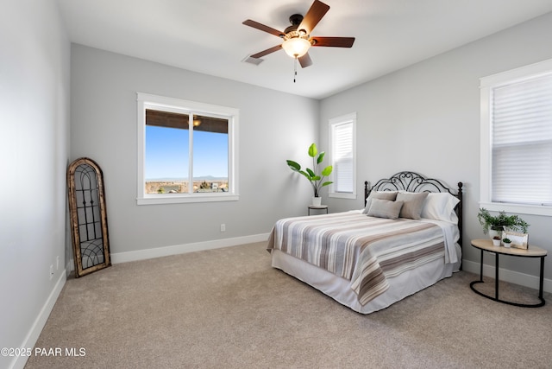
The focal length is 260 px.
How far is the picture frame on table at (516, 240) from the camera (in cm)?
260.0
